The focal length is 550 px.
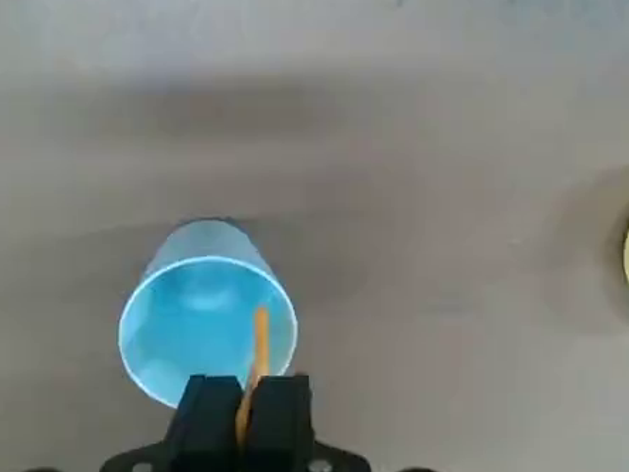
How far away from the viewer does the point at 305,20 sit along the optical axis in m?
0.273

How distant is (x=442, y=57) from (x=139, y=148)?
0.166m

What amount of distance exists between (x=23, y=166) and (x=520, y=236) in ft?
0.932

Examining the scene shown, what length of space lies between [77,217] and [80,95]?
0.212ft

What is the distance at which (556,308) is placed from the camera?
1.188ft

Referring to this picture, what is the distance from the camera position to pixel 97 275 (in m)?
0.301

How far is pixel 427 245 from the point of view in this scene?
1.082 feet

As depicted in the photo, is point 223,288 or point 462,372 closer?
point 223,288

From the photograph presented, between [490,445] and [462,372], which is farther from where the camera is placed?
[490,445]

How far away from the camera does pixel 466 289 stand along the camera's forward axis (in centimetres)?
34.5

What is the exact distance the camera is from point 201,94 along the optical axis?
0.276 metres

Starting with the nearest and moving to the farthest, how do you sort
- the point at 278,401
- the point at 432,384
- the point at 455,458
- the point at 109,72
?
the point at 278,401 → the point at 109,72 → the point at 432,384 → the point at 455,458

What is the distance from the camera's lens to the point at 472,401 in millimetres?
379

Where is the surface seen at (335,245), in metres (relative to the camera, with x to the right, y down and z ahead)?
(0.012, 0.006, 0.320)

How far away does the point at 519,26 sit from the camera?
0.960ft

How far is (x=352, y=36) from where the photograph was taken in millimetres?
279

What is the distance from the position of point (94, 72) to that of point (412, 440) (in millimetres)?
307

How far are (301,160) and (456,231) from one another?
0.342ft

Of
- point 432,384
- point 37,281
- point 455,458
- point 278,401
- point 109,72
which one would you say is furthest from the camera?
point 455,458

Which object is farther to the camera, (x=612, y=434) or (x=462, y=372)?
(x=612, y=434)

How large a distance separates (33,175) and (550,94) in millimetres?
282

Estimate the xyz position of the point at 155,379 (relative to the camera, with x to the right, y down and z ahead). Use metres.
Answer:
(-0.074, 0.067, 0.251)

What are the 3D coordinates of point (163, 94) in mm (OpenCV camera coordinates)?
(-76, -72, 273)
